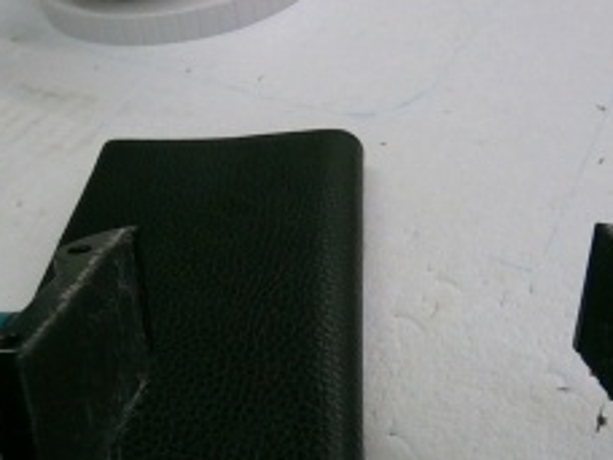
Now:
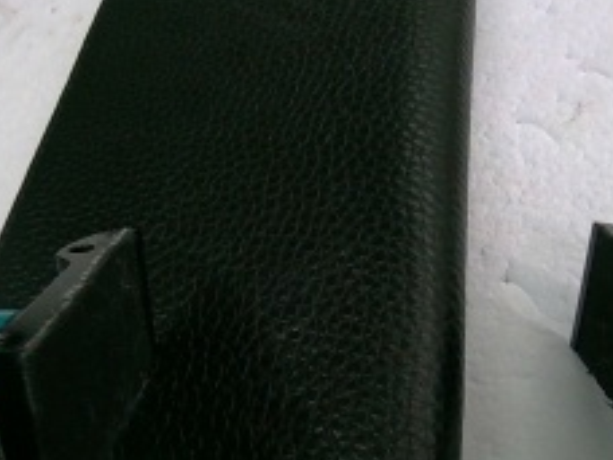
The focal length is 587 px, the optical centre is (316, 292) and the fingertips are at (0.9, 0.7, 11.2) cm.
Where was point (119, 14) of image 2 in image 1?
[100, 200]
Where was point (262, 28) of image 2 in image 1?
[213, 215]
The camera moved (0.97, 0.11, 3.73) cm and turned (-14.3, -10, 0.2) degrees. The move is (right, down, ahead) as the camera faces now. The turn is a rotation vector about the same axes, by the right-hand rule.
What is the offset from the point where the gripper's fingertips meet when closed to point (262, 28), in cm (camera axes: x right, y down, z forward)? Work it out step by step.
Same point in image 1: (213, 215)
Lens distortion: small
Corrected for the turn = (213, 215) rotated by (14.3, 10, -0.2) degrees = (313, 60)
Disparity in x = 313 - 262 = 51 px
Pixels from centre = 313 - 316 = -3 px
Depth = (focal length * move right - pixels from centre * move ahead) / disparity = (587 * 0.97 - (-3) * 3.73) / 51 = (569.39 - (-11.19)) / 51 = 580.58 / 51 = 11.4 cm
Right of the camera = (x - centre x) * depth / focal length = (262 - 316) * 11.4 / 587 = -1.0 cm
Down from the camera = (y - centre y) * depth / focal length = (28 - 292) * 11.4 / 587 = -5.1 cm
From the fingertips = (right, down, depth) - fingertips = (-1.0, -5.1, 11.4) - (0.9, 0.7, 11.2) = (-1.9, -5.8, 0.2) cm
If I closed now, would that point be between the fingertips? no
